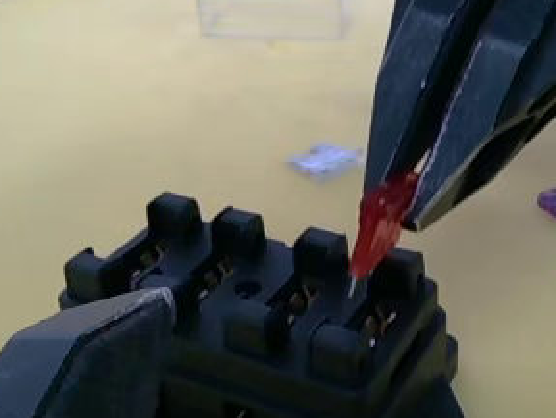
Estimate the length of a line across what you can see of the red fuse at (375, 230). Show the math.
Physical span ≈ 1.9 cm
Edge pixels: (358, 280), (395, 177)
Span in pixels = √((395 - 358)² + (280 - 177)²) = 109 px
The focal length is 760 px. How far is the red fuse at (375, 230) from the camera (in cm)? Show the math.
Distance from the camera = focal length × physical span / span in pixels = 760 × 1.9 / 109 = 13.2 cm
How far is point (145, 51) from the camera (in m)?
0.341
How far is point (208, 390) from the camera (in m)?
0.130
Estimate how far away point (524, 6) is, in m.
0.119
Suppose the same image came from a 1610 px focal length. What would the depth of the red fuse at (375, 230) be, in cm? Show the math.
Distance from the camera = focal length × physical span / span in pixels = 1610 × 1.9 / 109 = 28.1 cm
